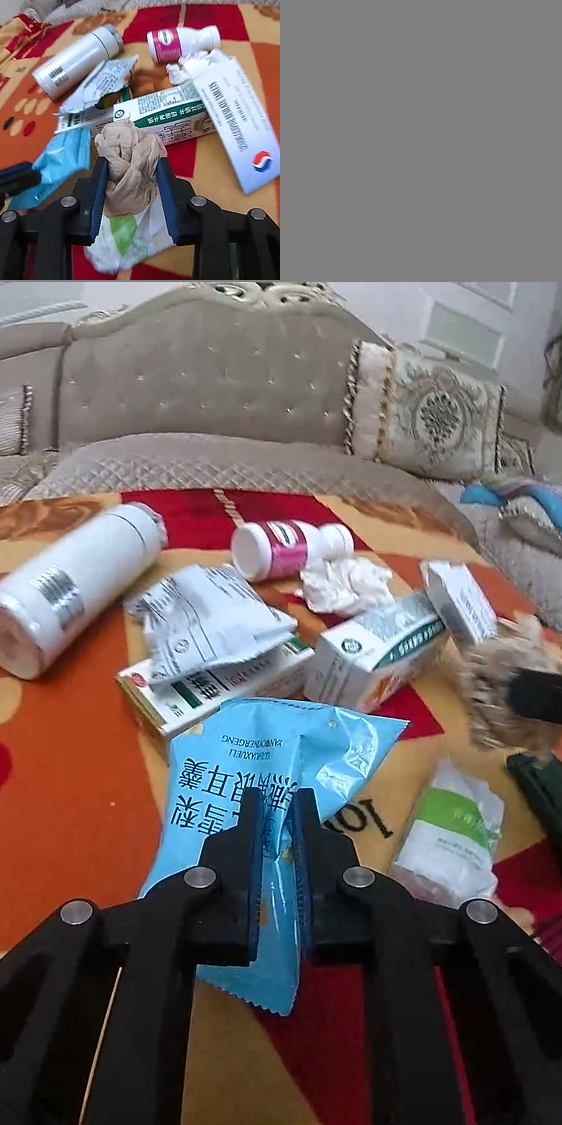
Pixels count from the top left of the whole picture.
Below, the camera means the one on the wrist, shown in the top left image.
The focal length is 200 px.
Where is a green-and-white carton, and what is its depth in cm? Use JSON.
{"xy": [166, 113], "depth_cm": 17.5}
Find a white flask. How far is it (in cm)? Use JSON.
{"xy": [78, 61], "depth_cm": 31.7}
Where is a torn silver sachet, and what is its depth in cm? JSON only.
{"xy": [104, 81], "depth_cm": 23.4}
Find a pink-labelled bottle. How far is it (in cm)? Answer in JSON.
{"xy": [179, 43], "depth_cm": 26.6}
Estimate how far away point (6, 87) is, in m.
0.478
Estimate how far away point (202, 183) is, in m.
0.169
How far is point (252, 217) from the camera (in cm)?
6.1
